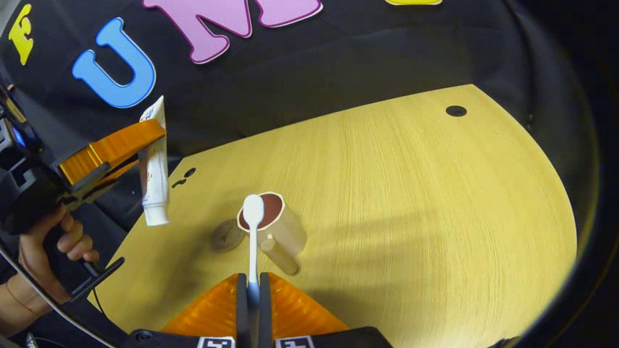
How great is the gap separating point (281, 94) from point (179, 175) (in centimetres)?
51.4

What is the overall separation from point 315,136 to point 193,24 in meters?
0.456

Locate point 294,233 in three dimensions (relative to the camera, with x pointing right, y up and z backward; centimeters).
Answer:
(-1.9, -9.6, -32.1)

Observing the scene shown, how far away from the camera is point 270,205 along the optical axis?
1.117ft

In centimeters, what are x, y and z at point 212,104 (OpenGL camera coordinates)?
(-27.9, 24.2, -62.4)

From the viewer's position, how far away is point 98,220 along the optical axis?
2.442ft

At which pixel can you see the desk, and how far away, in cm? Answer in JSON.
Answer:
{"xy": [422, 212], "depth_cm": 31.8}

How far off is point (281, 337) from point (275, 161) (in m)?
0.535

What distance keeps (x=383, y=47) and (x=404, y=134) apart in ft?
0.795

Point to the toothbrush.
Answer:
[253, 234]

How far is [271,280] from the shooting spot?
0.410ft

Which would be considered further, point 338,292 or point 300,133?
point 300,133

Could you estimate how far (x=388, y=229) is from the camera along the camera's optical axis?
320 mm

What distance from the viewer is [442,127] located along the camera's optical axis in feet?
1.447

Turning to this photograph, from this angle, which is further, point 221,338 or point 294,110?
point 294,110

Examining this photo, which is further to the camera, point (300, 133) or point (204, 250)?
point (300, 133)

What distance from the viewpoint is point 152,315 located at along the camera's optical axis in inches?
11.54

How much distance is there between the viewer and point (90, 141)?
2.328 ft

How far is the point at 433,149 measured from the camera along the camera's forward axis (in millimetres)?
405
